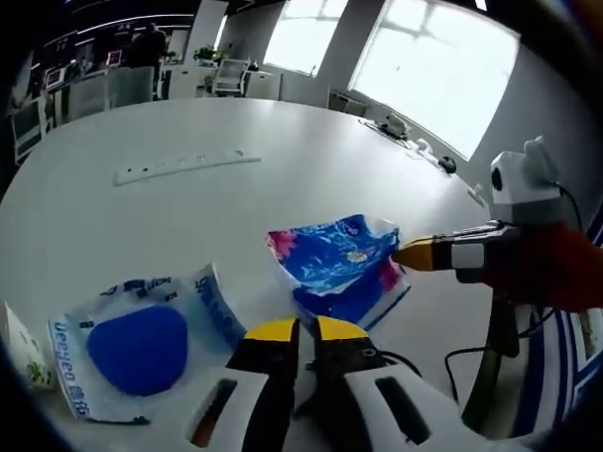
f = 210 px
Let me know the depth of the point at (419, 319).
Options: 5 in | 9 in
9 in
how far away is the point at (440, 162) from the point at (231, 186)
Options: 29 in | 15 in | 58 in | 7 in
58 in
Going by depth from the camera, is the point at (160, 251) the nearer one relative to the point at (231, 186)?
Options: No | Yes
Yes
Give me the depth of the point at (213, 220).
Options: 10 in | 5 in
10 in
